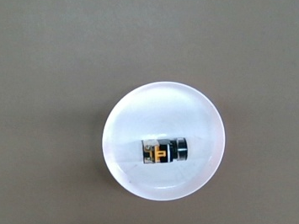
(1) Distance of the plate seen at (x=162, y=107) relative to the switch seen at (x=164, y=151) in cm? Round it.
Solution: ~7 cm.
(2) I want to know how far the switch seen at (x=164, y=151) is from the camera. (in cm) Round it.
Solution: ~47 cm.
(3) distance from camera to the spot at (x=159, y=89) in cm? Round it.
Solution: ~49 cm.
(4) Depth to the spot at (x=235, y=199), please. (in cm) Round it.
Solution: ~53 cm.
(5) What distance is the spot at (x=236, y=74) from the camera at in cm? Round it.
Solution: ~50 cm.
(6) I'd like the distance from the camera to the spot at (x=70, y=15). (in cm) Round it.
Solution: ~47 cm.
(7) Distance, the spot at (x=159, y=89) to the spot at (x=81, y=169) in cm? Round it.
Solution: ~17 cm.
